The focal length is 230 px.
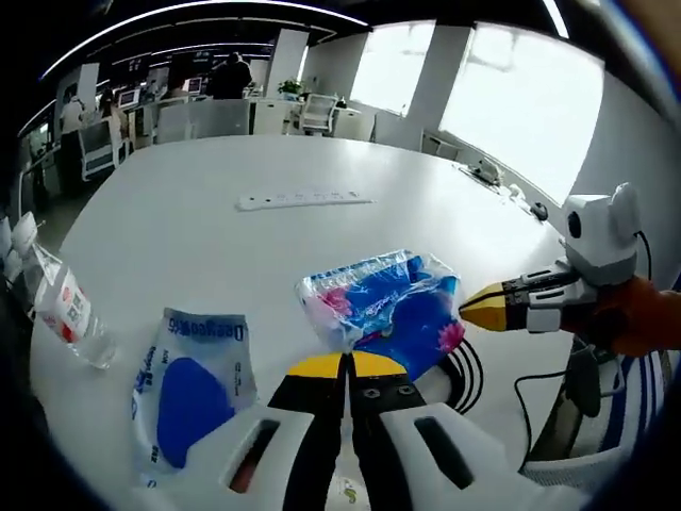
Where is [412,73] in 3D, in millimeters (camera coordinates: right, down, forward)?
(978, -2715, 2486)

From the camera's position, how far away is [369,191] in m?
0.549

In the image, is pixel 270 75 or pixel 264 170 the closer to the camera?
pixel 264 170

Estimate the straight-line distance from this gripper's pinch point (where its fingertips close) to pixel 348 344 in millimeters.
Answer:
9

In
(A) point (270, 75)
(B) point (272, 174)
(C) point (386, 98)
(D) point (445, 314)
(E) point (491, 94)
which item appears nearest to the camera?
(D) point (445, 314)

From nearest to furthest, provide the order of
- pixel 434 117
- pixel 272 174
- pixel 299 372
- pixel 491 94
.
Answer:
pixel 299 372 < pixel 272 174 < pixel 491 94 < pixel 434 117

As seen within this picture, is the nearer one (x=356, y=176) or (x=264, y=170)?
(x=264, y=170)

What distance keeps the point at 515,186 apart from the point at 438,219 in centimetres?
132.8

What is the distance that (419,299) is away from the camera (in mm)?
167

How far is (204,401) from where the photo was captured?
0.134 meters

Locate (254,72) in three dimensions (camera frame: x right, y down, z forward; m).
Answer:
(-2.309, -4.511, 3.890)

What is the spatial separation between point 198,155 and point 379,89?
374.6cm

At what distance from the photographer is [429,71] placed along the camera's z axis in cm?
215.0

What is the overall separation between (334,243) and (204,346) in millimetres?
243

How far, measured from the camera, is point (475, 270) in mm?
398

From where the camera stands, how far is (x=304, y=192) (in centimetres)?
46.8

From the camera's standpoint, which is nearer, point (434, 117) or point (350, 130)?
point (434, 117)

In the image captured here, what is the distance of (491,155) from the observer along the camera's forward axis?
1.932m

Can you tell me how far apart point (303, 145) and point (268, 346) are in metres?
0.758

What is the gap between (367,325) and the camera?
0.139 metres

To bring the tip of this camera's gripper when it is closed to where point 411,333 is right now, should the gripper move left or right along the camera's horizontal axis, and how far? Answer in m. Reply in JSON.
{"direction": "right", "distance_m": 0.050}

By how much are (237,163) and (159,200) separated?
0.833 feet

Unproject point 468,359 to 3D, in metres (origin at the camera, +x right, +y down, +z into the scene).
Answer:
(0.145, 0.126, 0.220)

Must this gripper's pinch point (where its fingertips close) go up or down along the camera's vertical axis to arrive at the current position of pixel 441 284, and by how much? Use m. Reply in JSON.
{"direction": "up", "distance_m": 0.024}

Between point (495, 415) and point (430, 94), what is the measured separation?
10.630ft

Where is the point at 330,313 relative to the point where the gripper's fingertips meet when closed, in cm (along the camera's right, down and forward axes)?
(-0.8, -1.3, 1.3)

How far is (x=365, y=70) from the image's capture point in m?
3.239
